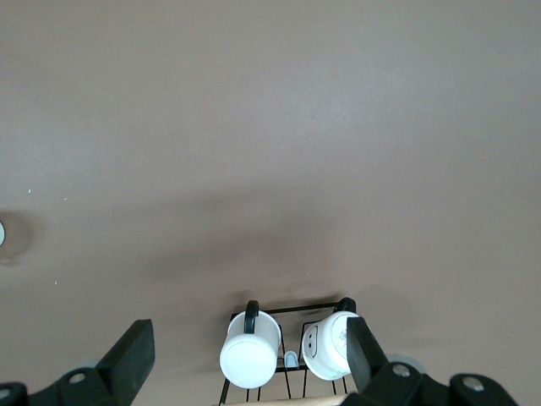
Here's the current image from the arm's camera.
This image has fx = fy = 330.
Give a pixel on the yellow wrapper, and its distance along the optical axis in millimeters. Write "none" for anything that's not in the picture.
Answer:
none
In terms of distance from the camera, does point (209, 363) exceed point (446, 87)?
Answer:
Yes
